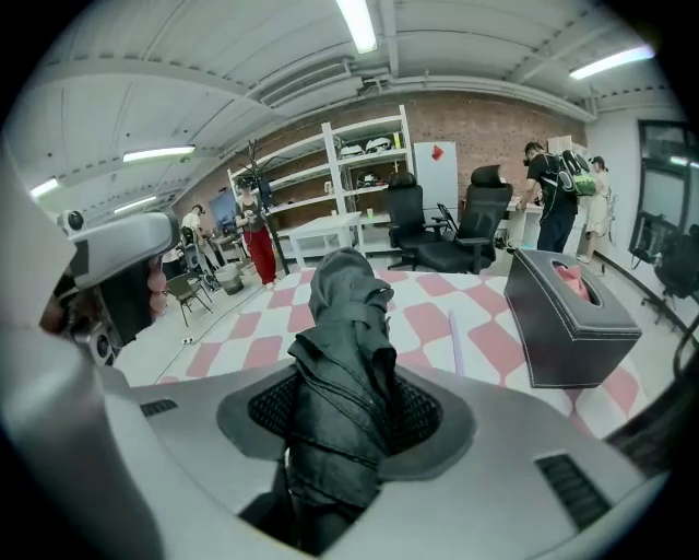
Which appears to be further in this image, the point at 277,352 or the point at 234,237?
the point at 234,237

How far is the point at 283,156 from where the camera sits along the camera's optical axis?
87.89 inches

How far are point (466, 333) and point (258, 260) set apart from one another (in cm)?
238.1

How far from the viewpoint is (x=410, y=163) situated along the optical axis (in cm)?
169.8

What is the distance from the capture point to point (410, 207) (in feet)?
5.956

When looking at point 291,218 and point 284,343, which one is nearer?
point 284,343

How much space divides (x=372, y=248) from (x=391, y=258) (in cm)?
34.2

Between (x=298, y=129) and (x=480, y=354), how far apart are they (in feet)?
11.821

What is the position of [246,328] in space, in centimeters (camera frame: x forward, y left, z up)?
(30.3, 21.4, -10.4)

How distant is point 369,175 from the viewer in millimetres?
1997

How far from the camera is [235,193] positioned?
8.566 feet

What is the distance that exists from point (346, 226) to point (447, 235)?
125.9 centimetres

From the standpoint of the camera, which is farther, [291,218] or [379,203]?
[291,218]

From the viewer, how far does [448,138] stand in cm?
184.8

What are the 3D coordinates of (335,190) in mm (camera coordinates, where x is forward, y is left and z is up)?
(2110, 191, 1199)

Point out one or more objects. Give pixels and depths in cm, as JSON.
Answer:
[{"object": "umbrella", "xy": [347, 362], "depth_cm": 8.4}, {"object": "thin white stick", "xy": [455, 340], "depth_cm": 19.5}]

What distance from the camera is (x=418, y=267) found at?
2.033m

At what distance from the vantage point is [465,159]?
6.321 feet
